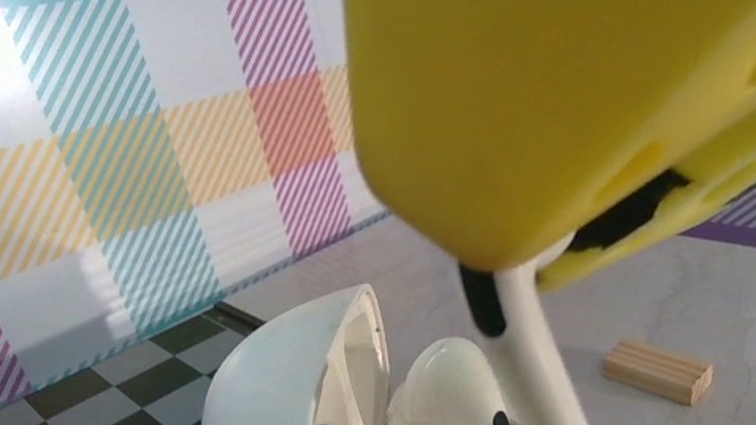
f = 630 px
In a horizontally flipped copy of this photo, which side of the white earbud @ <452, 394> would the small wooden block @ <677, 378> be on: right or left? left
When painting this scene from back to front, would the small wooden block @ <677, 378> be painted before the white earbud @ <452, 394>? yes
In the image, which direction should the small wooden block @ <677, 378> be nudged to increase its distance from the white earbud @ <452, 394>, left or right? right
